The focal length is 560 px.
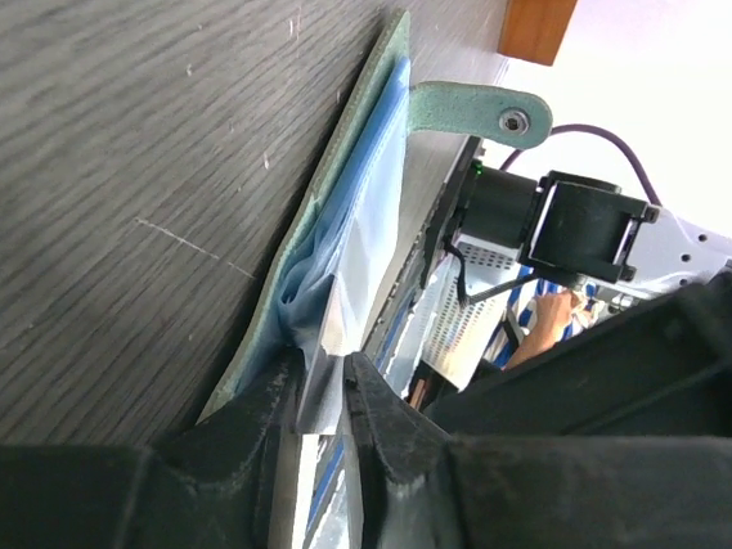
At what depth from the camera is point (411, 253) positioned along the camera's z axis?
0.371m

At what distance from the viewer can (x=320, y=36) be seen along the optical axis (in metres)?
0.104

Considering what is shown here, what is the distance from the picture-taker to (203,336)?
9.5cm

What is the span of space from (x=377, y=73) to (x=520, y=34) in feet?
1.267

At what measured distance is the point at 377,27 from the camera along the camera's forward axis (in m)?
0.136

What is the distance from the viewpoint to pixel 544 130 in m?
0.182

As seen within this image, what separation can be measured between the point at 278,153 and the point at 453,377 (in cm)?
104.6

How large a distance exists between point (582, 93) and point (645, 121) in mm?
84

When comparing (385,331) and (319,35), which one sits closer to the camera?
(319,35)

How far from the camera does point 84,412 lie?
0.067 meters

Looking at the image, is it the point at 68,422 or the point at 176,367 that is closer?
the point at 68,422

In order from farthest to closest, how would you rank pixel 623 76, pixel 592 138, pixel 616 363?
1. pixel 592 138
2. pixel 623 76
3. pixel 616 363

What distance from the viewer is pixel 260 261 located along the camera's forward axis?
0.111 meters

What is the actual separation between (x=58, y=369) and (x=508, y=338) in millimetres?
1675

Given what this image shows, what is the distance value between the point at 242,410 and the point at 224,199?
0.036 m

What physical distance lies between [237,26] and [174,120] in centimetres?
1.7

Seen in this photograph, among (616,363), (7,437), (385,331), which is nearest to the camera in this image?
(7,437)

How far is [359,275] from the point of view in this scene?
0.472 feet

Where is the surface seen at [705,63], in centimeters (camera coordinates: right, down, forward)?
(38.1, -23.7, 65.5)

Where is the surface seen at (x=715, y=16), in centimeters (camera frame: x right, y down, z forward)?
(37.2, -27.6, 62.4)

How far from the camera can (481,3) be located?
30.4 cm

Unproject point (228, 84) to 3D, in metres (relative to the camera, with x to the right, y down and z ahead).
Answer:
(-0.019, -0.026, 0.077)

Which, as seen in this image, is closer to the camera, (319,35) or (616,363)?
(319,35)
